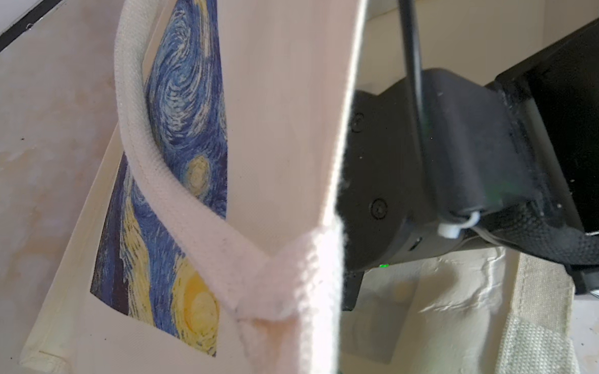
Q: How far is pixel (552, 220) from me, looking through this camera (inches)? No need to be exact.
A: 5
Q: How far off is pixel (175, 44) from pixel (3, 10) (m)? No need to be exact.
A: 0.38
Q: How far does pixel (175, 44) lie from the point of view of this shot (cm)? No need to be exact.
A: 18
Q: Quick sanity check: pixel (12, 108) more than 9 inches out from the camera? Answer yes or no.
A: yes
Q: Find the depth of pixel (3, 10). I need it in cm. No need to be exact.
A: 41
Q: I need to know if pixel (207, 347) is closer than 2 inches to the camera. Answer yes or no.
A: no
